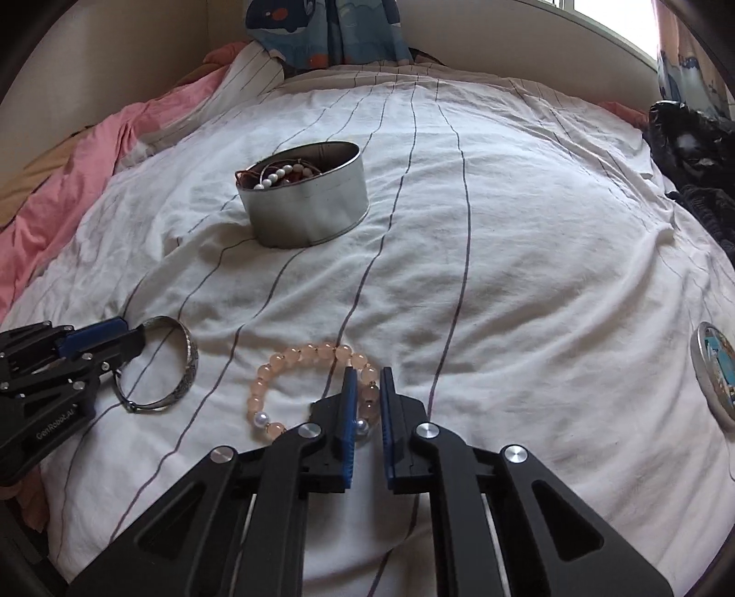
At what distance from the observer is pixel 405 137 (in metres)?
0.299

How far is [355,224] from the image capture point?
0.641 feet

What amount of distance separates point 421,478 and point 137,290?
208 mm

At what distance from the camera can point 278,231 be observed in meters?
0.182

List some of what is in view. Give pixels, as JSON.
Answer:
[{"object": "peach bead bracelet", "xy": [312, 358]}]

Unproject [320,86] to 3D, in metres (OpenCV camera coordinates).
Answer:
(-0.130, -0.594, 0.578)

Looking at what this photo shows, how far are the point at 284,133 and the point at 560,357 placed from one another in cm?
41.6

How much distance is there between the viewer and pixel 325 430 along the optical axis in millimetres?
81

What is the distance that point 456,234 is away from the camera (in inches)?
6.69

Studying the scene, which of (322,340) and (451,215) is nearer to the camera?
(322,340)

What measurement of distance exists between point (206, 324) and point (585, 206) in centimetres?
31.4

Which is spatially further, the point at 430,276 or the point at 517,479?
the point at 430,276

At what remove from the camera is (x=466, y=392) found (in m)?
0.116

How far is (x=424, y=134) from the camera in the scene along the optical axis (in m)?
0.307

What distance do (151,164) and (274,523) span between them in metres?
0.571

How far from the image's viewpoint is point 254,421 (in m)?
0.110

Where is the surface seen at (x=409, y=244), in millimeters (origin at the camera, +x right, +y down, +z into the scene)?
(25, -39, 169)

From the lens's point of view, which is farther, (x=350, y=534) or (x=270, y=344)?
(x=270, y=344)
